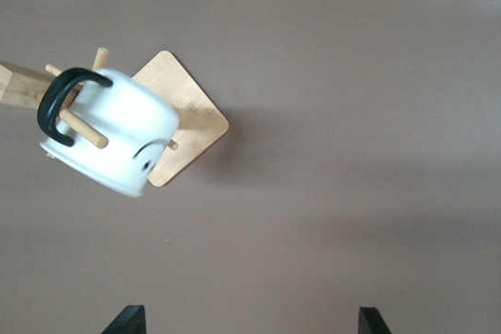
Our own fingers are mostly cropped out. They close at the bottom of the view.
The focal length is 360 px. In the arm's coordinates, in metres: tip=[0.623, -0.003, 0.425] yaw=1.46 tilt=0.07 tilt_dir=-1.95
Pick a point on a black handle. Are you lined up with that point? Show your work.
Black handle: at (58, 91)
Where the gripper would land: (286, 209)
Gap right in the picture ≈ -0.155 m
Gap up in the picture ≈ 0.130 m
Picture right, in the arm's axes = (cos(yaw), sin(yaw)) = (cos(1.46), sin(1.46)) = (0.111, 0.994)
Picture up, in the arm's axes = (-sin(yaw), cos(yaw)) = (-0.994, 0.111)
Move = gap right × picture right + gap up × picture up = -0.155 × (0.111, 0.994) + 0.130 × (-0.994, 0.111) = (-0.146, -0.140) m
Target = tip + move = (0.623, -0.003) + (-0.146, -0.140) = (0.477, -0.143) m
Length of the move = √((-0.146)² + (-0.140)²) = 0.202 m
Lined up (within 0.02 m)? 0.202 ≥ 0.02, so no
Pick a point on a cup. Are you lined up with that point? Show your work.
Cup: at (138, 122)
Where the gripper would land: (286, 209)
Gap right in the picture ≈ -0.112 m
Gap up in the picture ≈ 0.110 m
Picture right, in the arm's axes = (cos(yaw), sin(yaw)) = (cos(1.46), sin(1.46)) = (0.111, 0.994)
Picture up, in the arm's axes = (-sin(yaw), cos(yaw)) = (-0.994, 0.111)
Move = gap right × picture right + gap up × picture up = -0.112 × (0.111, 0.994) + 0.110 × (-0.994, 0.111) = (-0.122, -0.099) m
Target = tip + move = (0.623, -0.003) + (-0.122, -0.099) = (0.501, -0.102) m
Length of the move = √((-0.122)² + (-0.099)²) = 0.157 m
Lined up (within 0.02 m)? 0.157 ≥ 0.02, so no
